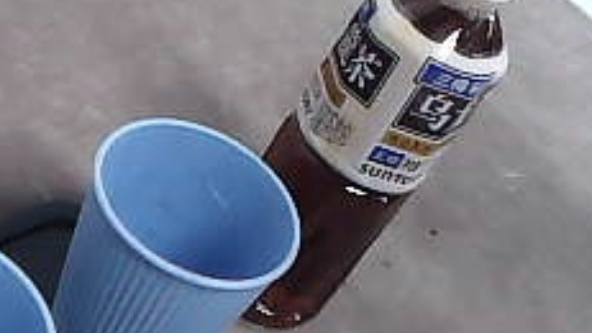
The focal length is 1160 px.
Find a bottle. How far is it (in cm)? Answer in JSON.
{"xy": [419, 55], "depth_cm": 44.7}
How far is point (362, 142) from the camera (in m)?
0.477
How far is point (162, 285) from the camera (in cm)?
41.0
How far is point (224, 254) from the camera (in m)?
0.474
